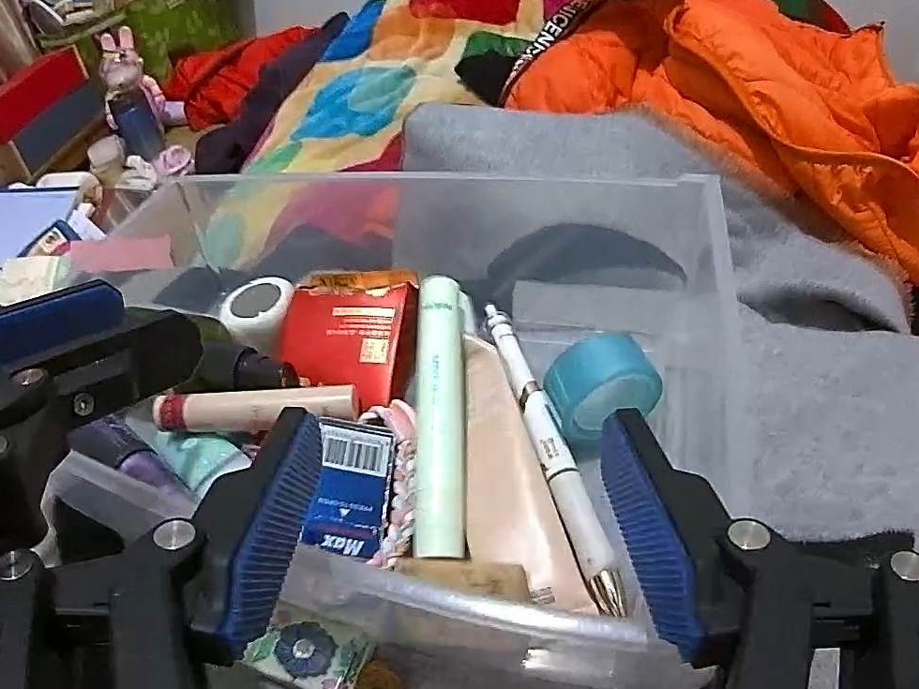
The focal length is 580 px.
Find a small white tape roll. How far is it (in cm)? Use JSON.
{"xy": [256, 309], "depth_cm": 25.1}
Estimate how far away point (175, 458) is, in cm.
20.2
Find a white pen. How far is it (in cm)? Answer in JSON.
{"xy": [589, 542], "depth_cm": 16.0}
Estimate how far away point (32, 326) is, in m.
0.13
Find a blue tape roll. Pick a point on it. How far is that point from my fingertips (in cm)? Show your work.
Where the fingertips would meet: pixel (460, 438), depth ≈ 12.9 cm
Blue tape roll: pixel (605, 373), depth ≈ 18.0 cm
Ahead = object depth − fingertip depth = 18.0 − 12.9 = 5.1 cm
Right of the fingertips ≈ 4.7 cm
Down from the fingertips ≈ -0.6 cm
Straight-line distance = √(ahead² + right² + down²) = √(5.1² + 4.7² + (-0.6)²) = 7.0 cm
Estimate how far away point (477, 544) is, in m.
0.16
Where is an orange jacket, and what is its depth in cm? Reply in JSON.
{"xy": [792, 97], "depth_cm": 33.7}
